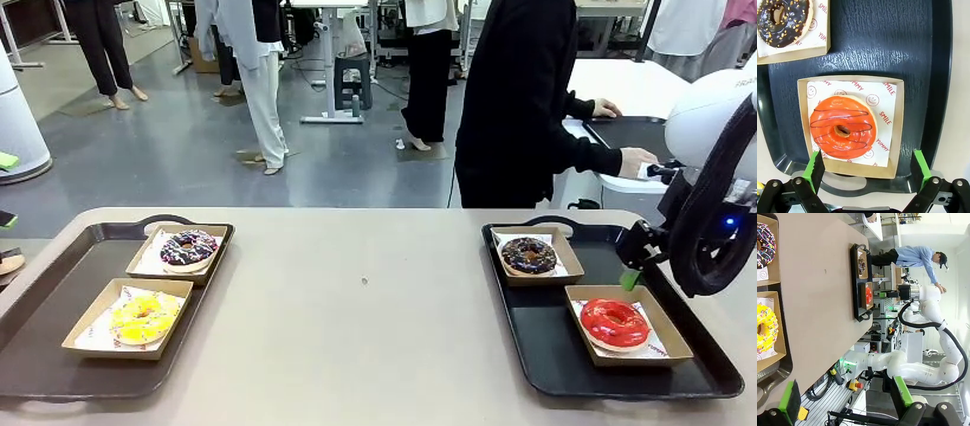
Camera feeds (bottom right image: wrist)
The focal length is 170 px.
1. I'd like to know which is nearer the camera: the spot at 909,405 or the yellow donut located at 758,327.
The spot at 909,405.
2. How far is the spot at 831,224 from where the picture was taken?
Approximately 0.594 metres.
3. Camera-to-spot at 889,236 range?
Approximately 3.809 metres.
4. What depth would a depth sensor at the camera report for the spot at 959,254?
Approximately 3.846 metres.
